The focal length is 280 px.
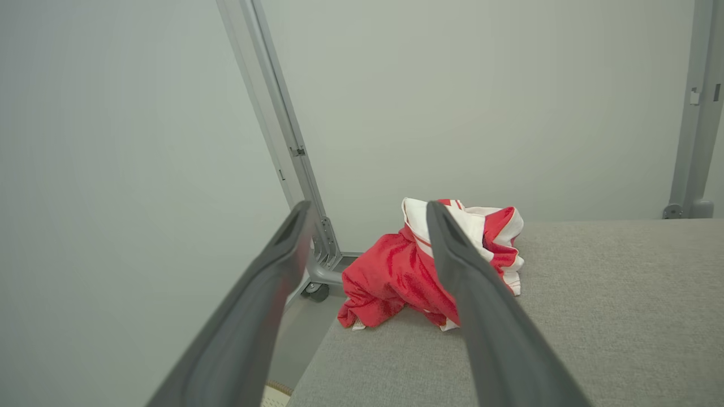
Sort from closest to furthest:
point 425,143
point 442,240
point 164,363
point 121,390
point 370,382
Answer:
1. point 442,240
2. point 370,382
3. point 121,390
4. point 164,363
5. point 425,143

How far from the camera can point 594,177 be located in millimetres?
616

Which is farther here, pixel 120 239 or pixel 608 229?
pixel 120 239

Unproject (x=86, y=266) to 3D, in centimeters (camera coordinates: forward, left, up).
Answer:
(40.4, 41.9, -10.8)

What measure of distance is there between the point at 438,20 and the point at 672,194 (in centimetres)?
64.1

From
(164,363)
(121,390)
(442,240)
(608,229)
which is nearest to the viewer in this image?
(442,240)

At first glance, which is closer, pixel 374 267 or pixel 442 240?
pixel 442 240

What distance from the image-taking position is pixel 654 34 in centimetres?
49.5

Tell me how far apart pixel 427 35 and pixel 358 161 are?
360 millimetres

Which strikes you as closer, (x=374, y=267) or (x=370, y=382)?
(x=370, y=382)

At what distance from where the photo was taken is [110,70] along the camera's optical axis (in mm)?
445

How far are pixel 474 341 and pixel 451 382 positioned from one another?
23.4 centimetres

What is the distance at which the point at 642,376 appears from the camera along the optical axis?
21.2 cm

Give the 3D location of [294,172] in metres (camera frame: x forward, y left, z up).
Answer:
(0.863, 0.206, 0.073)

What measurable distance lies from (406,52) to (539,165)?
0.41 m

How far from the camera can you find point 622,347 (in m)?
0.24

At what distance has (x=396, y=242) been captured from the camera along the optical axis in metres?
0.38

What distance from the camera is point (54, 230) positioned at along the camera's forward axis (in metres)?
0.37

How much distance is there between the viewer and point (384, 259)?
0.34 metres

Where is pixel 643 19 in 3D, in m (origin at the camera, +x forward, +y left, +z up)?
(0.492, -0.541, 0.339)

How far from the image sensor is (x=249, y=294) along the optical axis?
0.232ft

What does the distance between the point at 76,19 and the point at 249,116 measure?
358 mm

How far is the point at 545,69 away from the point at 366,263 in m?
0.57
